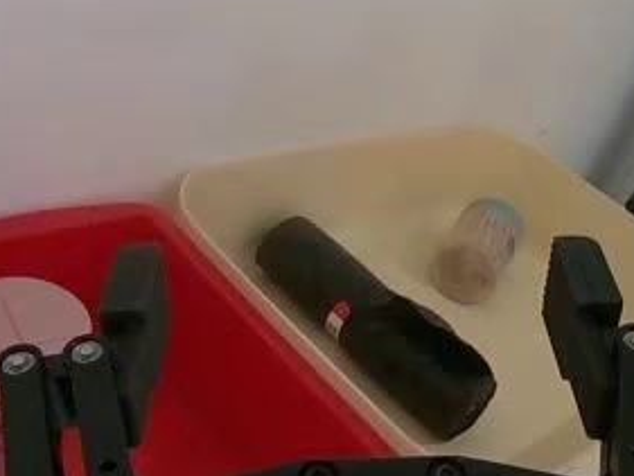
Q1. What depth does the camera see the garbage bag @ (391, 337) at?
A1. ~21.3 in

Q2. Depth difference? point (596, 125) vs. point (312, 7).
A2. ~13.8 in

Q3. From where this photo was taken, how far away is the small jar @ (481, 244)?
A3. ~25.7 in

